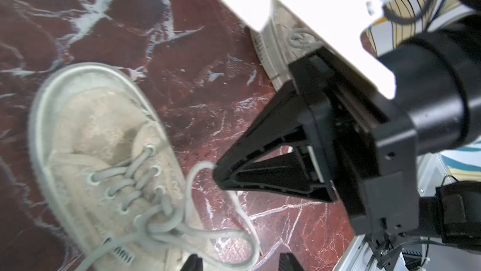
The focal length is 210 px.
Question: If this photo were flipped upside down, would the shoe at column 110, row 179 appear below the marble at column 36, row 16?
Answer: no

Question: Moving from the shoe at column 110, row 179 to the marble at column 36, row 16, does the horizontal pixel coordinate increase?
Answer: no

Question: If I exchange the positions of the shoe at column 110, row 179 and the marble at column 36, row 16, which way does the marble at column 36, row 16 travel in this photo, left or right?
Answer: right

